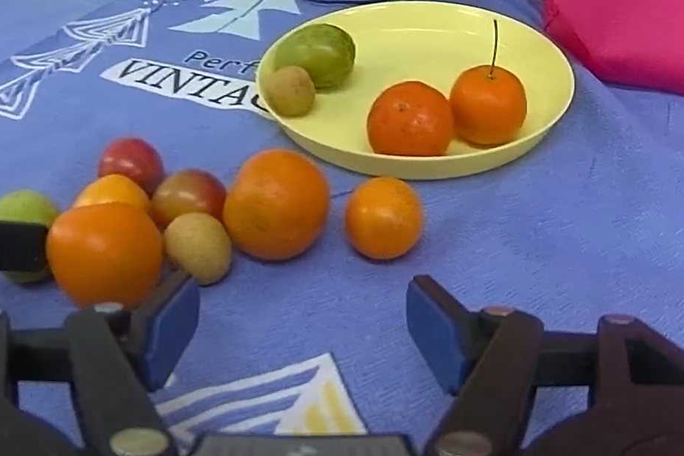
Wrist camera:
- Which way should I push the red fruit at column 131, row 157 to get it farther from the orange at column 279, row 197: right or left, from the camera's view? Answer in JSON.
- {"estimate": "left"}
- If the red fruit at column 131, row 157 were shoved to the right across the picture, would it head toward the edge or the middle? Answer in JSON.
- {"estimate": "the middle"}
